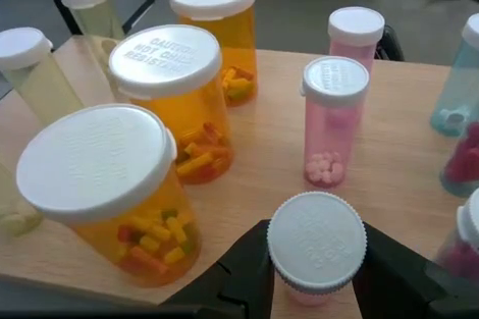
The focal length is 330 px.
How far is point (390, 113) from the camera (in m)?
0.21
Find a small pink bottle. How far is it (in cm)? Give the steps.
Location: (316, 246)
Endpoints: (298, 195), (336, 290)
Size in pixels = √((336 − 298)² + (290 − 195)²) = 102 px
True size ≈ 2.7 cm
Distance = focal length × true size ÷ size in pixels = 330 × 2.7 ÷ 102 = 8.7 cm
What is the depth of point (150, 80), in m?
0.12
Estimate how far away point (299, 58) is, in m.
0.25
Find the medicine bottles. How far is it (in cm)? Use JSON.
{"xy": [171, 97], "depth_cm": 12.9}
